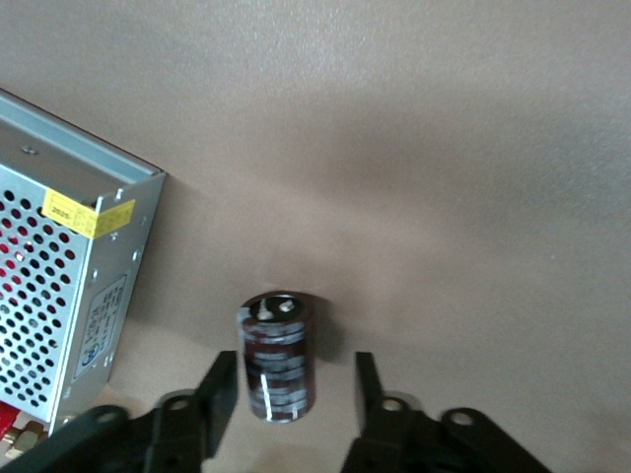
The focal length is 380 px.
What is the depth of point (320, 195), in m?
0.146
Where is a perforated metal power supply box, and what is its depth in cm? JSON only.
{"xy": [59, 286], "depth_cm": 13.5}
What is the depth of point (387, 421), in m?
0.108
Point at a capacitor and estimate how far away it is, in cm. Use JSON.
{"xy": [278, 357], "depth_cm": 14.3}
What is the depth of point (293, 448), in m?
0.197
